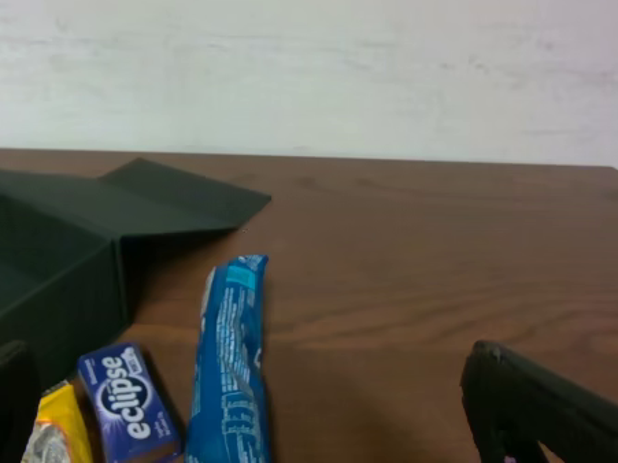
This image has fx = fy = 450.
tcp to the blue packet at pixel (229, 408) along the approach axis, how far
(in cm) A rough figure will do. 10 cm.
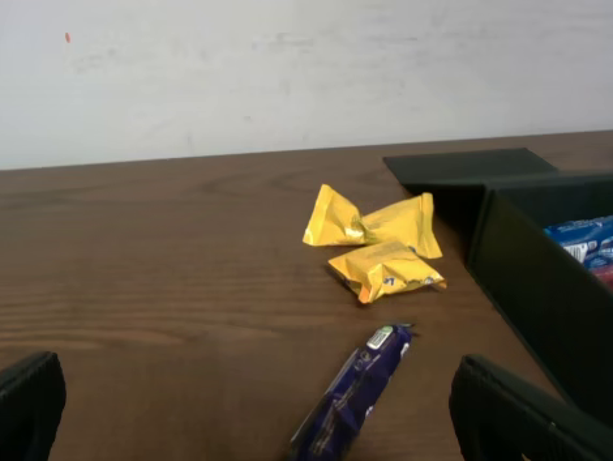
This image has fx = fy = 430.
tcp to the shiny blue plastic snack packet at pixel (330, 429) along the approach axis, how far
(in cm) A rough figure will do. 9 cm.
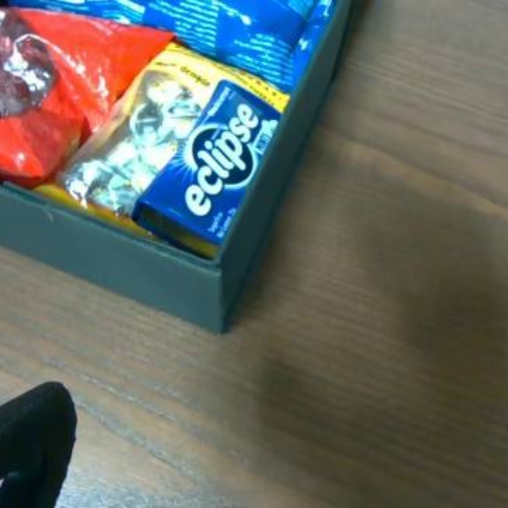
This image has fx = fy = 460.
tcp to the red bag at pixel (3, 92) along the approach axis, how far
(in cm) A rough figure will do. 14 cm.
